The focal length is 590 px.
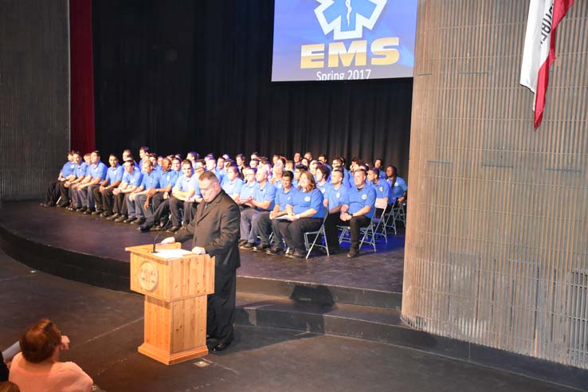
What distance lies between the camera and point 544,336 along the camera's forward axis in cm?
473

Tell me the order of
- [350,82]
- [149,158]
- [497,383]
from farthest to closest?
[350,82], [149,158], [497,383]

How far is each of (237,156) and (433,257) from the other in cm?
672

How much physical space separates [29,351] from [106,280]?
4444mm

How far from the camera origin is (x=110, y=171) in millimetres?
10461

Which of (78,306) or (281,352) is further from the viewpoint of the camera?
(78,306)

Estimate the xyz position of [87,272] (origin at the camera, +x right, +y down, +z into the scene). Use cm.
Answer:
(-251, 93, 712)

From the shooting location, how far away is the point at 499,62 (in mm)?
4820

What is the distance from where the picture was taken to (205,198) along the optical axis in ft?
16.5

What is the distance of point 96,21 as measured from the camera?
14.0m

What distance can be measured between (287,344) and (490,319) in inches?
69.6

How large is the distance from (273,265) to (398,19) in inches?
254

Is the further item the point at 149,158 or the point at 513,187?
the point at 149,158

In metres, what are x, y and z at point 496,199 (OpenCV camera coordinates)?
(1.70, 0.03, 4.91)

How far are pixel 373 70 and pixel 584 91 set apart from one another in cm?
731

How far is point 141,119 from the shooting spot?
14992 millimetres

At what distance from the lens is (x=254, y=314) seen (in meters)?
5.71

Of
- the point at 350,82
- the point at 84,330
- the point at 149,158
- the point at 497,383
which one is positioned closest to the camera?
the point at 497,383

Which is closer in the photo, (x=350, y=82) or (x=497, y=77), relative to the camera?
(x=497, y=77)

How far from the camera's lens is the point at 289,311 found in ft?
18.6

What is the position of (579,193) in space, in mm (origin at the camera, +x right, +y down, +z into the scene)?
(2212, -22, 4539)

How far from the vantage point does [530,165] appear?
474 cm

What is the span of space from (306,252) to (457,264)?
2686 mm
